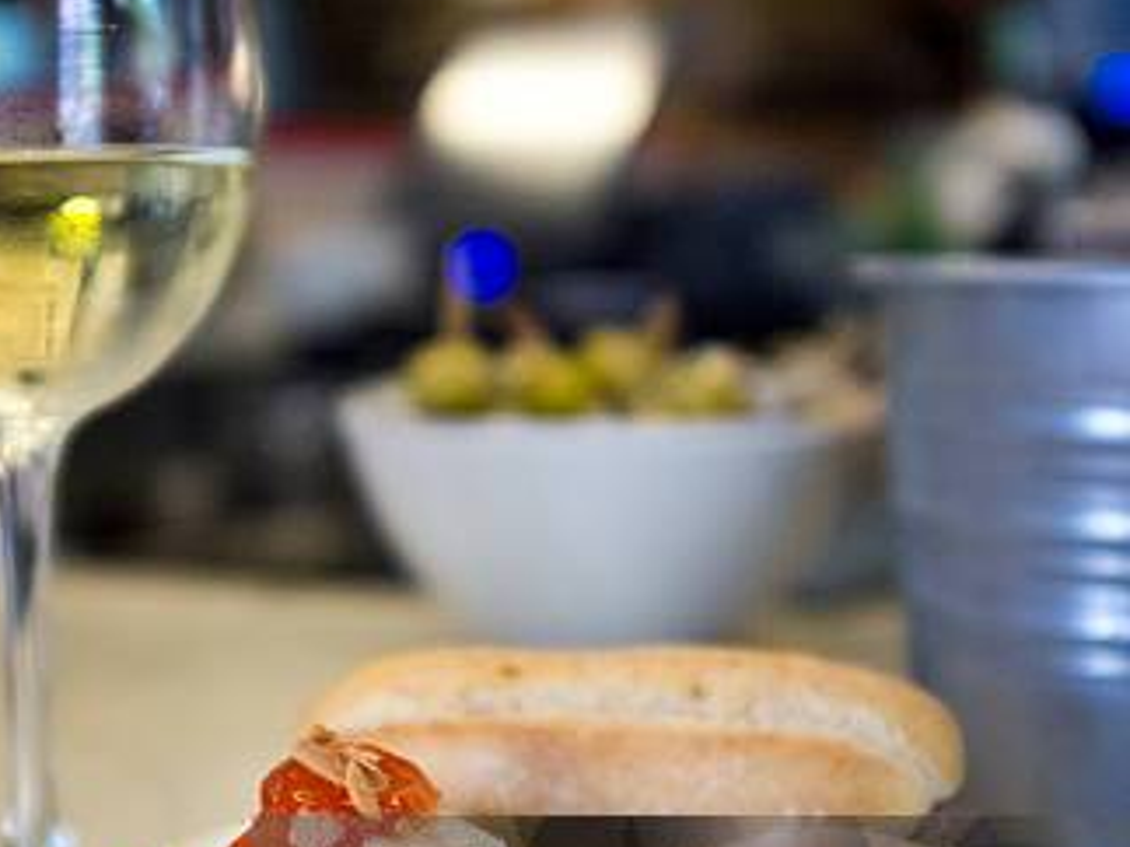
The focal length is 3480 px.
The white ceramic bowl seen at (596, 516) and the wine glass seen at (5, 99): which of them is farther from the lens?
The white ceramic bowl.
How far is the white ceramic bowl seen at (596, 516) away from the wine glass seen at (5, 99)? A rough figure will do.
About 12 in.
